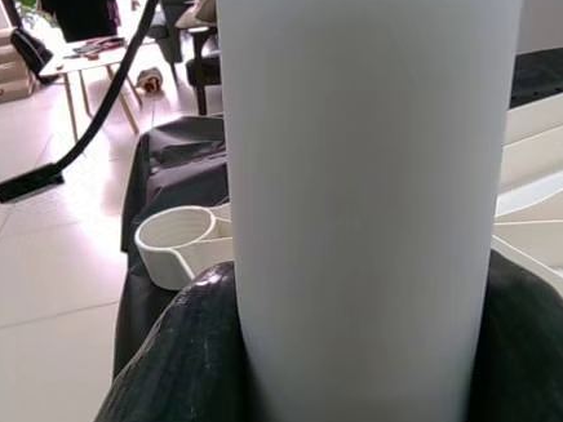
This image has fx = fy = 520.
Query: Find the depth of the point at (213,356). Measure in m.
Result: 0.062 m
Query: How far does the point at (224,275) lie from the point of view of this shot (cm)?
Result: 7.6 cm
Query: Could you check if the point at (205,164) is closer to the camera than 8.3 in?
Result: No
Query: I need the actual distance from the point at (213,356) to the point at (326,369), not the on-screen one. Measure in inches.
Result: 0.5 in
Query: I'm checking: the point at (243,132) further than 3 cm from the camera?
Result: Yes
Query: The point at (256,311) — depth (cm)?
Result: 6.5 cm
